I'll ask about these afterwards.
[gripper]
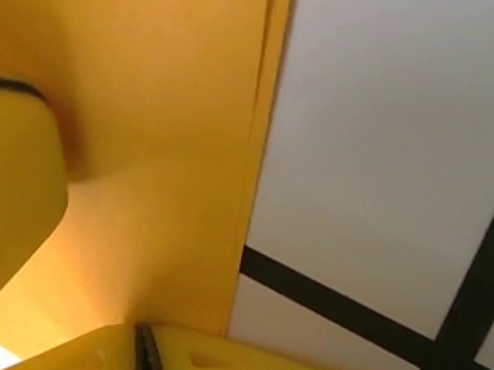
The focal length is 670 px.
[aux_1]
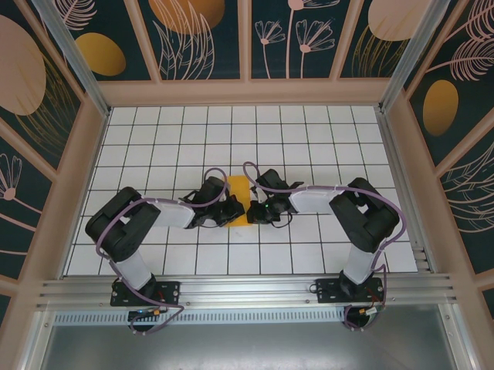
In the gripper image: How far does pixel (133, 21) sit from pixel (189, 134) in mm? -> 14 mm
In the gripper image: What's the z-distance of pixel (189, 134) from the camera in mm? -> It's about 76 mm away.
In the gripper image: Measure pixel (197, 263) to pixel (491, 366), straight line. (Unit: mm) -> Straight line: 33 mm.
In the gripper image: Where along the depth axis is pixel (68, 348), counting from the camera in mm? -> About 81 mm.
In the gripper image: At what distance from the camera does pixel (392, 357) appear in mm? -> It's roughly 78 mm from the lens.
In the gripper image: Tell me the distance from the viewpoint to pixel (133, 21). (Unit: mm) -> Somewhere near 73 mm.
